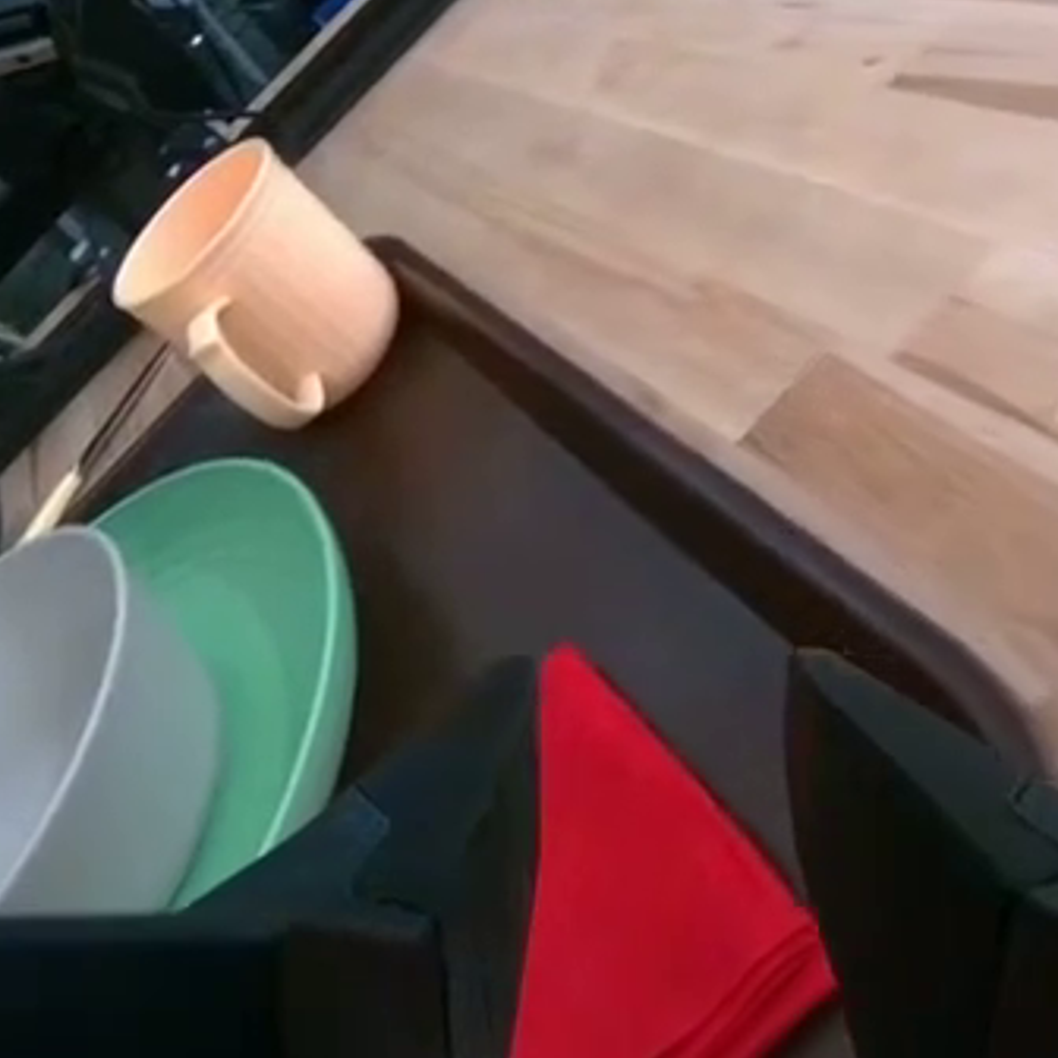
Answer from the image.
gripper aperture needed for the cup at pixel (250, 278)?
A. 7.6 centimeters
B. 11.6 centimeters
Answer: B. 11.6 centimeters
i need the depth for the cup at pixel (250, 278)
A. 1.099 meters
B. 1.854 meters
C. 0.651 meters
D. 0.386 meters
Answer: D. 0.386 meters
